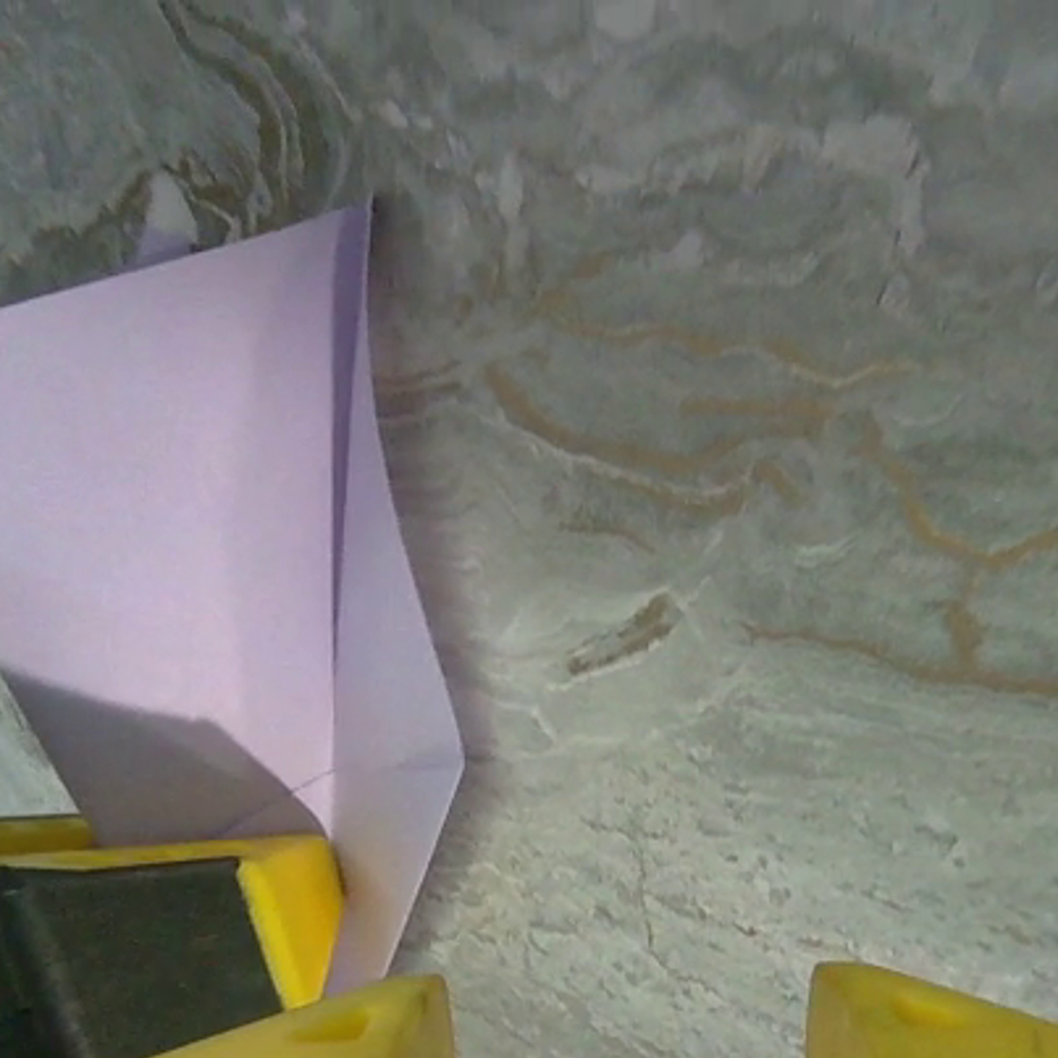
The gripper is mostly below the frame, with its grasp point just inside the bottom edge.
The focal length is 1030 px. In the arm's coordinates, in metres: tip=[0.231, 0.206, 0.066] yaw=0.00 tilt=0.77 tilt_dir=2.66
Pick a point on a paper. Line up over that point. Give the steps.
Paper: pixel (206, 473)
Where the gripper would land: (893, 865)
Offset right in the image ≈ -0.127 m
Offset up in the image ≈ 0.056 m
Image right, in the arm's axes = (cos(yaw), sin(yaw)) = (cos(0.00), sin(0.00)) = (1.000, 0.000)
Image up, in the arm's axes = (-sin(yaw), cos(yaw)) = (0.000, 1.000)
Move = offset right · image right + offset up · image up = -0.127 · (1.000, 0.000) + 0.056 · (0.000, 1.000) = (-0.127, 0.056) m
Target = tip + move = (0.231, 0.206) + (-0.127, 0.056) = (0.104, 0.262) m
Distance to move = √((-0.127)² + 0.056²) = 0.139 m
Lined up before moving (within 0.02 m)? 0.139 ≥ 0.02, so no
